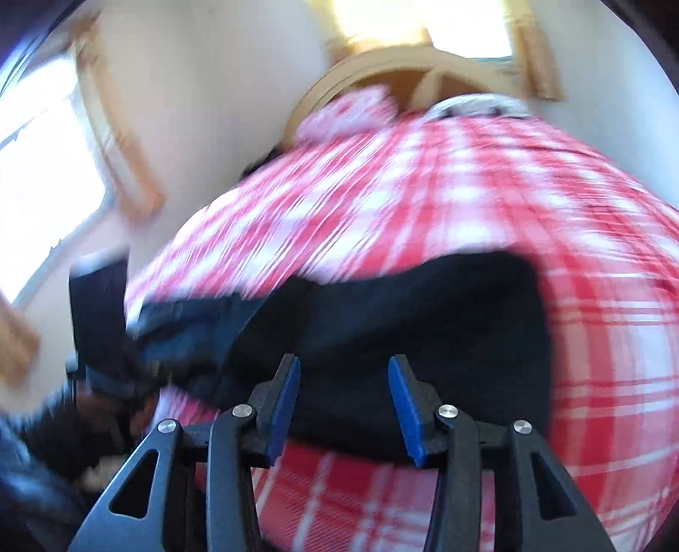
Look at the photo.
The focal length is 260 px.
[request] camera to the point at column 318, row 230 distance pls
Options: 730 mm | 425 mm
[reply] 425 mm
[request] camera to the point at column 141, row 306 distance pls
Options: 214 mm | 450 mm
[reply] 450 mm
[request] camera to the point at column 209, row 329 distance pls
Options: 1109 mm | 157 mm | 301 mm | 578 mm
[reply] 301 mm
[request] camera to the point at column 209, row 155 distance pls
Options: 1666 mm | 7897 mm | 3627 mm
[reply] 1666 mm
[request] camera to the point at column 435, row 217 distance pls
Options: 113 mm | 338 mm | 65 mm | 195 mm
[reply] 338 mm
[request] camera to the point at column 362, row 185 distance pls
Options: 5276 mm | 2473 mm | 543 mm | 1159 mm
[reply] 543 mm
